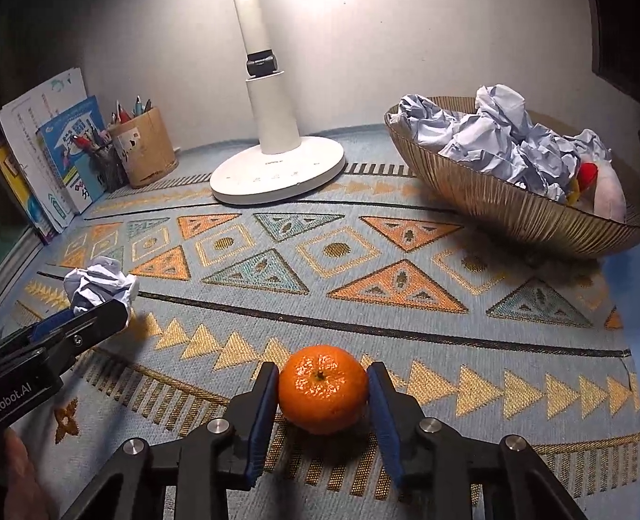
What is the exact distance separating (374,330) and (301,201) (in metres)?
0.155

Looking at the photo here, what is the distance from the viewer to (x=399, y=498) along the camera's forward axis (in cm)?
8.8

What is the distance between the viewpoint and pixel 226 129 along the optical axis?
41.5cm

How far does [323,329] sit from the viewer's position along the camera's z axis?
162mm

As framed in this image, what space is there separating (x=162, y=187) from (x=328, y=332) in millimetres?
368

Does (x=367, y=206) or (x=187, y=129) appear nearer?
(x=367, y=206)

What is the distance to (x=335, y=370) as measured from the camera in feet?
0.358

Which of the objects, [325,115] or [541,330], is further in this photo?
[325,115]

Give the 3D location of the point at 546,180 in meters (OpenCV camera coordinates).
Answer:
(0.157, -0.062, 0.152)

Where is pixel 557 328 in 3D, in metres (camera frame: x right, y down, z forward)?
(0.148, 0.037, 0.132)

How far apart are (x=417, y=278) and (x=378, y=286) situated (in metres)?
0.027

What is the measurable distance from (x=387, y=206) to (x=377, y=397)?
18.3 cm

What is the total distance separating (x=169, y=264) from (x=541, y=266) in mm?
306

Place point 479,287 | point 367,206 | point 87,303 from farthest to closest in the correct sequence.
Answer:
point 367,206 → point 479,287 → point 87,303

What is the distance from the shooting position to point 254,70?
27.3 centimetres

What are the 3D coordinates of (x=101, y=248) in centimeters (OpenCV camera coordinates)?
(-27.5, -2.3, 29.1)

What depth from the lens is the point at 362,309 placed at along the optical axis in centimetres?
16.8

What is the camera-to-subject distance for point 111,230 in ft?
1.062

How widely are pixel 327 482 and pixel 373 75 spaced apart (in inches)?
15.69

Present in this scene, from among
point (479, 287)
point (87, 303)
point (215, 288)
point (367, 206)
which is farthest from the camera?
point (367, 206)

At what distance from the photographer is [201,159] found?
434 mm

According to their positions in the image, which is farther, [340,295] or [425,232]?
[425,232]

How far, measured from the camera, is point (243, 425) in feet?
0.250
